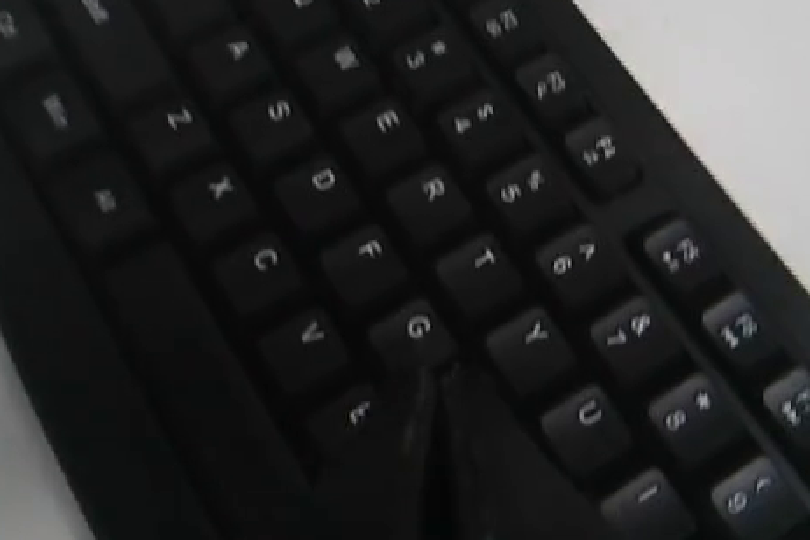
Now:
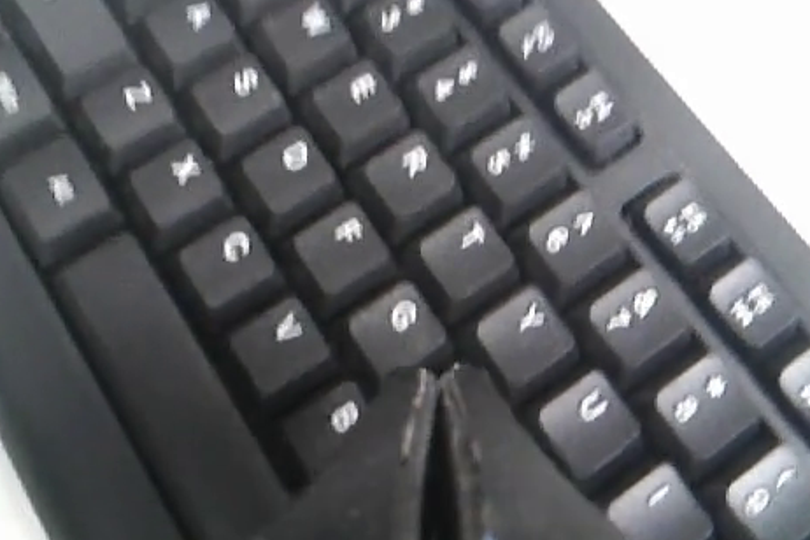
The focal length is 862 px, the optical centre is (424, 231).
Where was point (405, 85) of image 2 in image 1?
[426, 120]
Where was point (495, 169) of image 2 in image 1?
[507, 199]
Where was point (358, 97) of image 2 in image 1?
[383, 130]
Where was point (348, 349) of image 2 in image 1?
[366, 355]
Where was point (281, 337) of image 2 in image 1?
[305, 342]
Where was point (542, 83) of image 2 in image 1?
[553, 123]
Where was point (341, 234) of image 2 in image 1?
[363, 252]
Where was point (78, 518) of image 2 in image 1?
[111, 505]
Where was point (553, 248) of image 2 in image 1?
[558, 272]
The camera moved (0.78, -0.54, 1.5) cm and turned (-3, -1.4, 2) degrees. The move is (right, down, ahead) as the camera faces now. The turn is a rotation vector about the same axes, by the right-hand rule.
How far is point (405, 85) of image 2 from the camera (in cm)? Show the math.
Same point in image 1: (426, 120)
Lens distortion: small
Without the rotation = (426, 120) rotated by (3, 1.4, -2) degrees = (442, 73)
Disparity in x = 442 - 405 = 37 px
Pixels from centre = 442 - 424 = 18 px
Depth = (focal length * move right - pixels from centre * move ahead) / disparity = (862 * 0.78 - 18 * 1.5) / 37 = (672.36 - 27) / 37 = 645.36 / 37 = 17.4 cm
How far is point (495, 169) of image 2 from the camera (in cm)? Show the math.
Same point in image 1: (507, 199)
Lens distortion: small
Without the rotation = (507, 199) rotated by (3, 1.4, -2) degrees = (527, 150)
Disparity in x = 527 - 495 = 32 px
Pixels from centre = 527 - 424 = 103 px
Depth = (focal length * move right - pixels from centre * move ahead) / disparity = (862 * 0.78 - 103 * 1.5) / 32 = (672.36 - 154.5) / 32 = 517.86 / 32 = 16.2 cm
